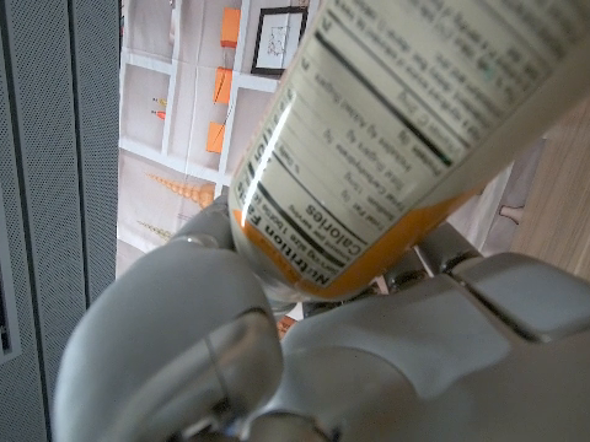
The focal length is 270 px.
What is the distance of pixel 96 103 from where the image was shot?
126.2 centimetres

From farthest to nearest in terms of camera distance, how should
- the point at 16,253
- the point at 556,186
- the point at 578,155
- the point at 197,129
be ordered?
the point at 16,253, the point at 197,129, the point at 556,186, the point at 578,155

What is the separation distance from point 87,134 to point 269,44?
3.688 ft

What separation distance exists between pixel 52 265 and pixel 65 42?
2.721 ft

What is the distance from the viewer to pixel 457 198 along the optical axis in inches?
2.27

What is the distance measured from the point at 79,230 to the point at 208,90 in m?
1.107

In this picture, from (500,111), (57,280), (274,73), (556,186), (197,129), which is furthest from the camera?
(57,280)

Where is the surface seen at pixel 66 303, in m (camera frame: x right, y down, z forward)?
(-1.033, 0.350, 1.322)

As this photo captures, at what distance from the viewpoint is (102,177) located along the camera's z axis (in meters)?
1.343

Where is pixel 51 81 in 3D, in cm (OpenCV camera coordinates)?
(-91.9, -48.5, 112.4)

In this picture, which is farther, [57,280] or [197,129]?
[57,280]

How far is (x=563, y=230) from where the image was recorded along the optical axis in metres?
0.272

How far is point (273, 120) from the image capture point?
67mm

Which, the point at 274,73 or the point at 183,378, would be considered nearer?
the point at 183,378

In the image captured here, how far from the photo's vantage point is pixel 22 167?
1.103 meters

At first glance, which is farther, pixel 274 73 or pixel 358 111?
pixel 274 73

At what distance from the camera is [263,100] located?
53.3cm

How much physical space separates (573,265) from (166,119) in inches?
28.28

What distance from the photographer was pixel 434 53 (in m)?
0.046

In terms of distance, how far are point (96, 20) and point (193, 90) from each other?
993mm

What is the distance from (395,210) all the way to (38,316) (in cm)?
165.9

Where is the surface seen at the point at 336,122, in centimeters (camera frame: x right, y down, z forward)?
(0.9, -1.9, 5.7)

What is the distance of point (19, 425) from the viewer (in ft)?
4.113
